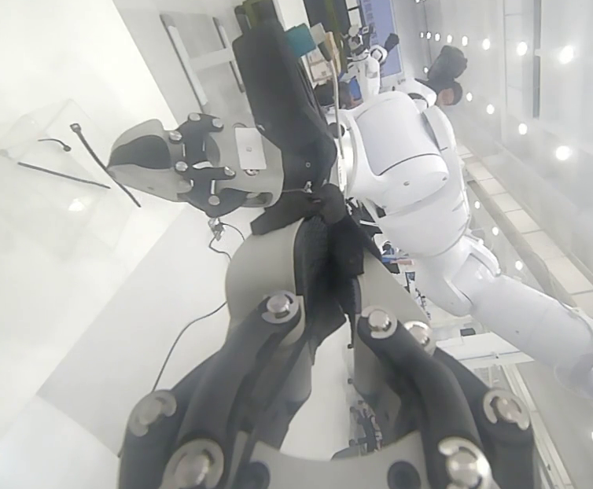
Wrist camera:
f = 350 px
> Please compute the straight-line distance between the spot at pixel column 529, row 18 and the spot at pixel column 582, row 215.
Options: 2.9 m | 4.1 m | 2.1 m
2.9 m
> Please tell me the depth of the spot at pixel column 582, row 215 as seen from the camera.
Options: 19.7 m | 9.4 m | 4.4 m
4.4 m
> How far is the spot at pixel column 454, row 19 from where the picture was taken?
Options: 5.7 m | 3.0 m
5.7 m
> the spot at pixel column 524, row 181 vs the spot at pixel column 230, row 199, which is further away
Options: the spot at pixel column 524, row 181 | the spot at pixel column 230, row 199
the spot at pixel column 524, row 181
> Compute the depth of the spot at pixel column 481, row 167 in camera coordinates.
Options: 4.2 m | 5.9 m
5.9 m
> Is the spot at pixel column 22, row 450 farther from the camera than the spot at pixel column 529, row 18, or is it the other way around?
Options: the spot at pixel column 22, row 450 | the spot at pixel column 529, row 18
the spot at pixel column 529, row 18
